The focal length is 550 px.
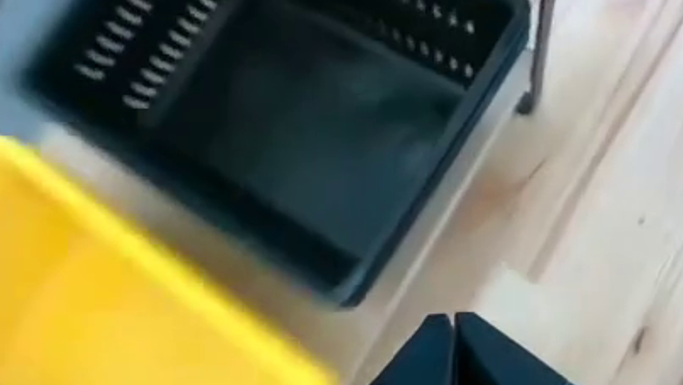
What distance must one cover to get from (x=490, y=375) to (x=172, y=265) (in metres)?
0.129

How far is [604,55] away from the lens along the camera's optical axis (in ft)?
0.891

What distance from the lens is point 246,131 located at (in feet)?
0.858

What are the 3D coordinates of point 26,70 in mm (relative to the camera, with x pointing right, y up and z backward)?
(-114, 44, -217)

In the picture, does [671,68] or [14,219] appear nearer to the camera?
[14,219]

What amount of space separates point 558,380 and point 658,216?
0.209 meters

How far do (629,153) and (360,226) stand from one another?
5.35 inches

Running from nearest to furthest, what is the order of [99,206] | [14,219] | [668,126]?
1. [99,206]
2. [14,219]
3. [668,126]

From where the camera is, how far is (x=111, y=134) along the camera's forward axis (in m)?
0.217

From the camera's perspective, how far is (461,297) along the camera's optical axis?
257 mm

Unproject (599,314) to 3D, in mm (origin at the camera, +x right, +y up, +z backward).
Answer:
(118, -56, -237)

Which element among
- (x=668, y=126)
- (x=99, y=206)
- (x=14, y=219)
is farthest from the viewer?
(x=668, y=126)

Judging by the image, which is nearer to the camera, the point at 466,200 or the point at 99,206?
the point at 99,206

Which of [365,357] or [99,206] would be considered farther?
[365,357]

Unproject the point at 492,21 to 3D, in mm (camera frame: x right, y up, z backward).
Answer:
(53, 59, -191)

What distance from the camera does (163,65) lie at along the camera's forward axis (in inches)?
10.05

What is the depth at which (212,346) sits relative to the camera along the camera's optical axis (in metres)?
0.238

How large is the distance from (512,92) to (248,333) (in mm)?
168

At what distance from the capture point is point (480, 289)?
0.256 meters

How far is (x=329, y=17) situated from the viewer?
262 millimetres

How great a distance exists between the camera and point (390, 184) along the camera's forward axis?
0.238 metres

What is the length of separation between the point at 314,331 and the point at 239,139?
9.4cm

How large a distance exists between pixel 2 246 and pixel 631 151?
0.898 feet
